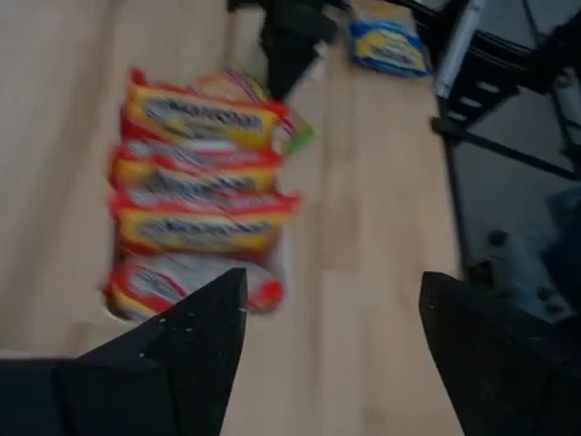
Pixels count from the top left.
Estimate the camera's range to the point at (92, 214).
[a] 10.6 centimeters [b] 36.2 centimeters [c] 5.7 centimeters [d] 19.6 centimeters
b
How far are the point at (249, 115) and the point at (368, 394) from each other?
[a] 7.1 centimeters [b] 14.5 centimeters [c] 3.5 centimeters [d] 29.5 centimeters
d
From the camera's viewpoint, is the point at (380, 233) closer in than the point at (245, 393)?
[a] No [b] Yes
a
